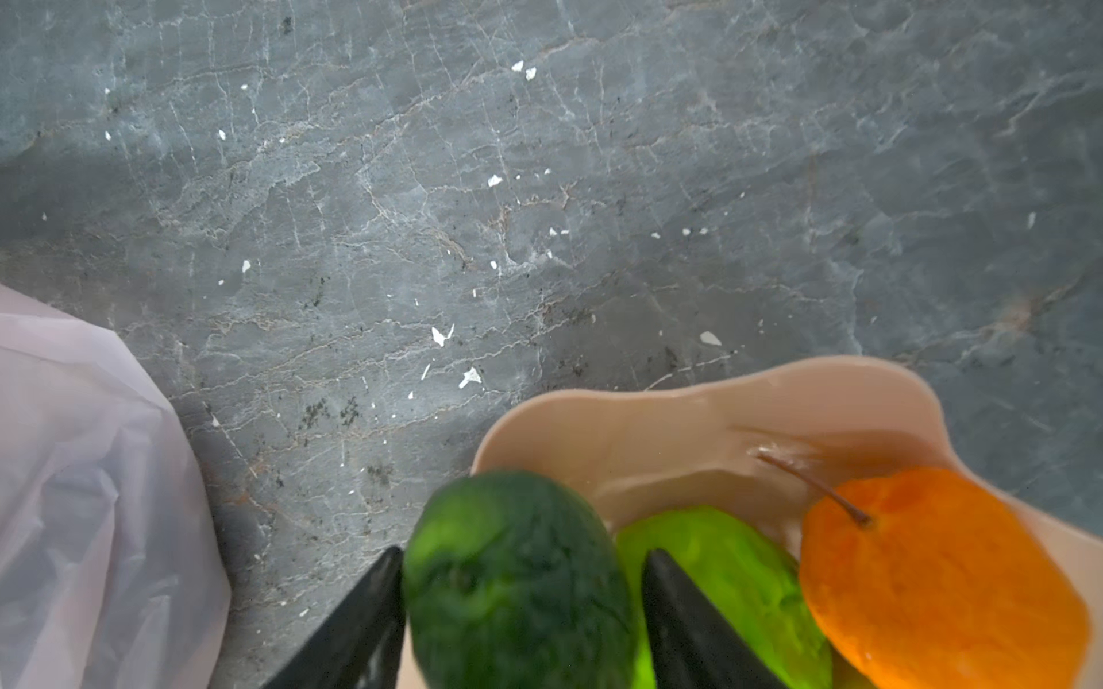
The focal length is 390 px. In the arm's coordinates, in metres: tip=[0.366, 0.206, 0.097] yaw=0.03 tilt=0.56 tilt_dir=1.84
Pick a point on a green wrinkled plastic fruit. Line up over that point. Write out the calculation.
Green wrinkled plastic fruit: pixel (744, 572)
Where the gripper would land: (524, 564)
Offset right in the picture ~ 0.063 m
Offset up in the picture ~ -0.012 m
Picture right, in the arm's axes = (cos(yaw), sin(yaw)) = (cos(0.03), sin(0.03)) = (1.000, 0.030)
Picture up, in the arm's axes = (-sin(yaw), cos(yaw)) = (-0.030, 1.000)
Move = offset right * picture right + offset up * picture up = 0.063 * (1.000, 0.030) + (-0.012) * (-0.030, 1.000) = (0.063, -0.010) m
New position = tip + move = (0.366, 0.206) + (0.063, -0.010) = (0.429, 0.196) m
Distance to move = sqrt(0.063**2 + (-0.010)**2) = 0.064 m
Lined up already (within 0.02 m)? 0.064 >= 0.02, so no
